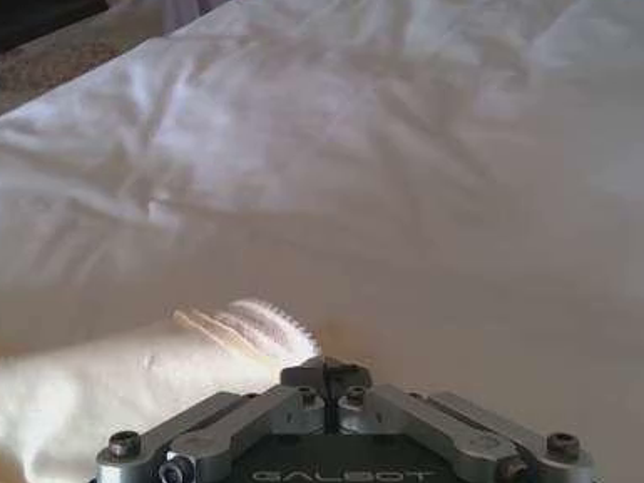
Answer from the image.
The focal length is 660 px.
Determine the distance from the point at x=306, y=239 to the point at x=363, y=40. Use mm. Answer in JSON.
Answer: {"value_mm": 372}
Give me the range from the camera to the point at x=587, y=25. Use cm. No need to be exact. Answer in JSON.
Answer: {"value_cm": 71}
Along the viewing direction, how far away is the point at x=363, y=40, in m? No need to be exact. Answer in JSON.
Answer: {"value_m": 0.75}
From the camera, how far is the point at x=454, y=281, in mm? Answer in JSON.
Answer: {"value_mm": 418}
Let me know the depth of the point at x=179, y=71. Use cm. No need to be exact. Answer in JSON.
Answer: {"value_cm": 73}
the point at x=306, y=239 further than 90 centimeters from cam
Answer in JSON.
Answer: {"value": false}
